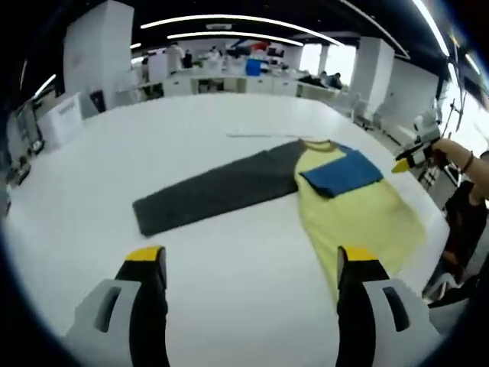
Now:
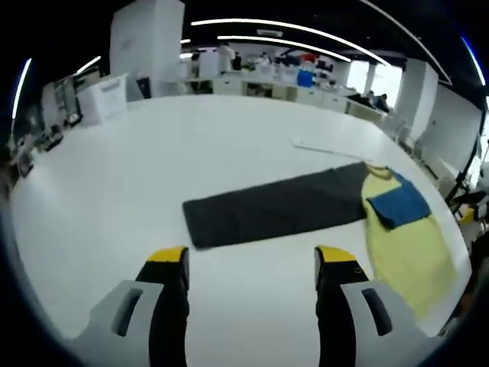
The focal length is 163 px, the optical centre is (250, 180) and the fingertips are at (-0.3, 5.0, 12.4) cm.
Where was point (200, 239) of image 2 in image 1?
[147, 230]
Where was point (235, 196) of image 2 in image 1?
[173, 189]
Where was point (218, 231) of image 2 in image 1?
[160, 221]
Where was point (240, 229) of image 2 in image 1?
[177, 216]
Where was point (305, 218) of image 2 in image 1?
[234, 198]
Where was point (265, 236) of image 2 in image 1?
[198, 218]
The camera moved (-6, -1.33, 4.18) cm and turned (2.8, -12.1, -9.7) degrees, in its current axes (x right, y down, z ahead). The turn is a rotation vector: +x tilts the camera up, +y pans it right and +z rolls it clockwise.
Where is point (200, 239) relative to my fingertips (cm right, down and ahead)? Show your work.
In image 1: (147, 230)
Lens distortion: large, but it mostly cancels out here
Without the rotation = (147, 230) rotated by (-2.8, 12.1, 9.7) degrees = (182, 219)
Disparity in y = 219 − 239 = -20 px
Pixels from centre = 219 − 180 = 39 px
Depth = (focal length × move down − pixels from centre × move ahead) ÷ disparity = (163 × (-1.33) − 39 × 4.18) ÷ (-20) = (-216.79 − 163.02) ÷ (-20) = -379.81 ÷ (-20) = 19.0 cm
Right of the camera ≈ -6.4 cm
Down from the camera ≈ 7.4 cm
From the fingertips = (right, down, depth) − fingertips = (-6.4, 7.4, 19.0) − (-0.3, 5.0, 12.4) = (-6.1, 2.4, 6.6) cm
If I closed now, would that point be between the fingertips? no
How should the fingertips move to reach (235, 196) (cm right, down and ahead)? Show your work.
In image 1: (173, 189)
Lens distortion: too large to triangulate
Depth ≈ 26.0 cm
Right of the camera = (x − centre x) × depth ÷ focal length = (235 − 250) × 26.0 ÷ 163 = -2.4 cm
Down from the camera = (y − centre y) × depth ÷ focal length = (196 − 180) × 26.0 ÷ 163 = 2.6 cm
From the fingertips = (right, down, depth) − fingertips = (-2.4, 2.6, 26.0) − (-0.3, 5.0, 12.4) = (-2.1, -2.4, 13.6) cm
If I closed now, would that point be between the fingertips? no
